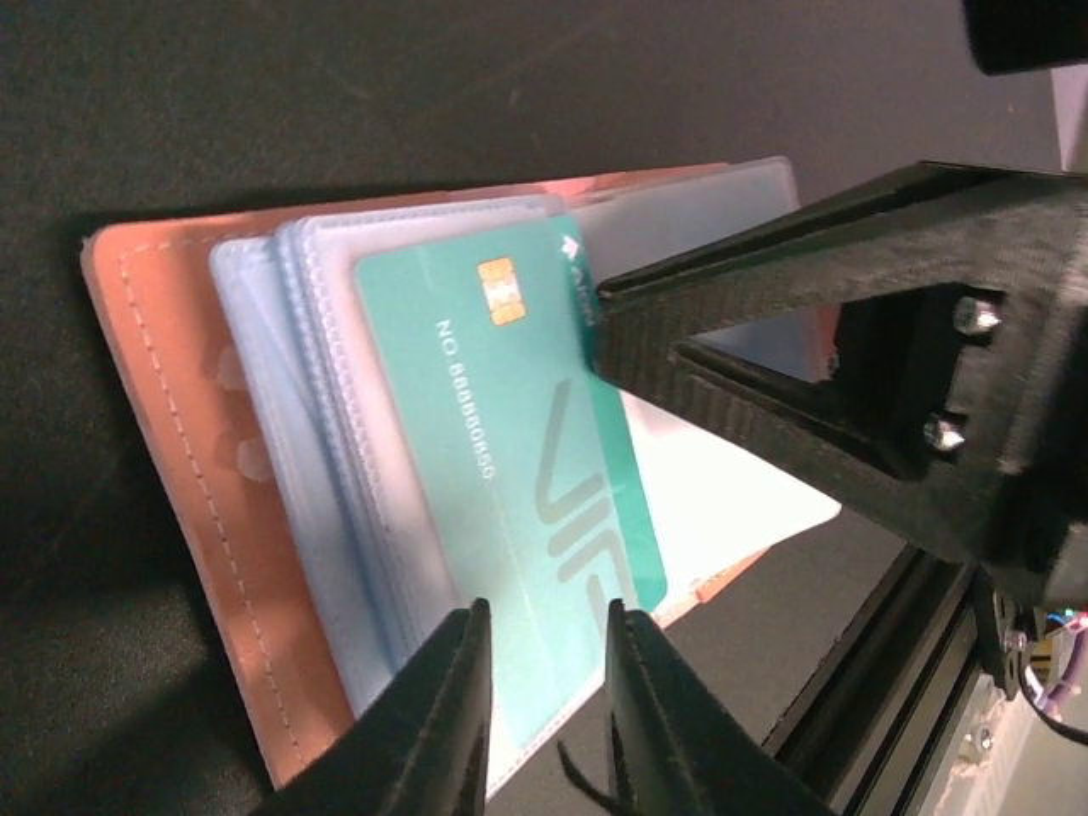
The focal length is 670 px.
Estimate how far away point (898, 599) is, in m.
0.279
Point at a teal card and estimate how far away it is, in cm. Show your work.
Pixel: (481, 318)
Opposite edges: (463, 236), (577, 693)
Size in the image = √((577 - 463)² + (693 - 236)²) = 471 px
True size ≈ 8.6 cm
Distance = focal length · true size / size in the image = 670 · 8.6 / 471 = 12.2 cm
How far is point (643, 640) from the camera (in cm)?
7.9
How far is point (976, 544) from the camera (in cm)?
11.7
